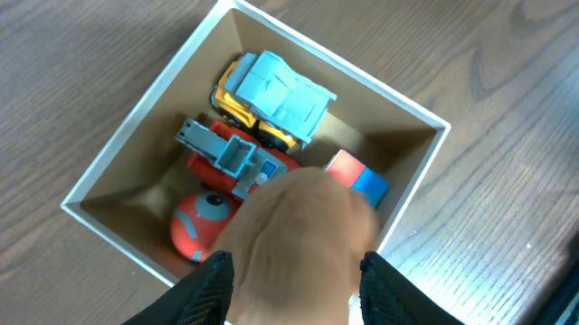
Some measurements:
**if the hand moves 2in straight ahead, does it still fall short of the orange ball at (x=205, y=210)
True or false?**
True.

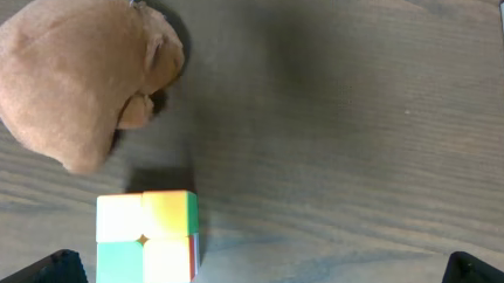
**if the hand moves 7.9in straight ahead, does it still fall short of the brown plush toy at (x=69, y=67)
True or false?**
False.

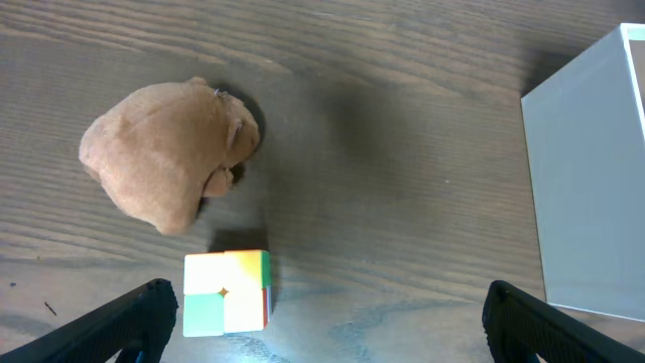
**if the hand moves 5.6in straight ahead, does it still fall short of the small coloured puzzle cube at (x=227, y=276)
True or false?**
False.

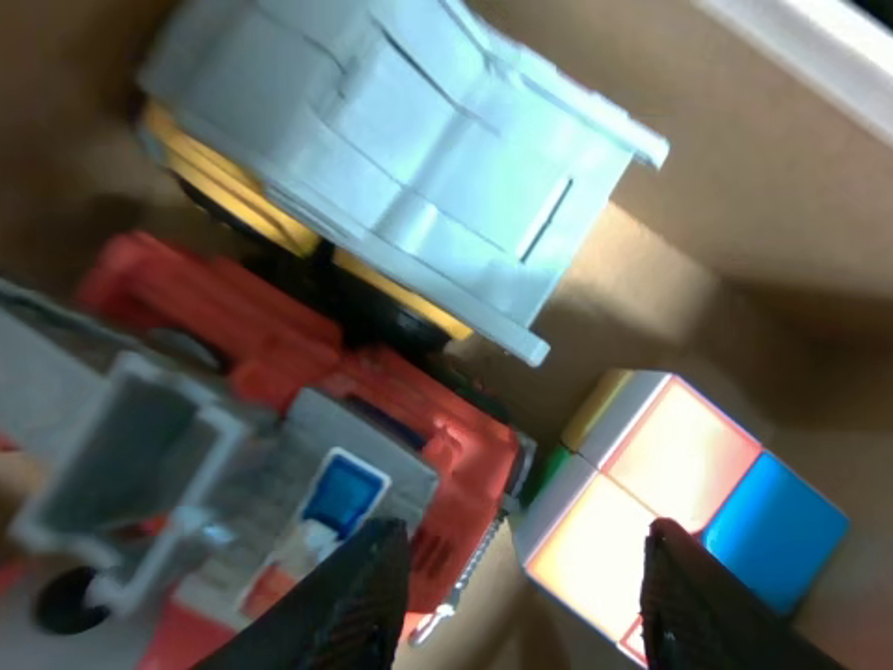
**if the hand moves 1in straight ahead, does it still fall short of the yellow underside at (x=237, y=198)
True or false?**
True.

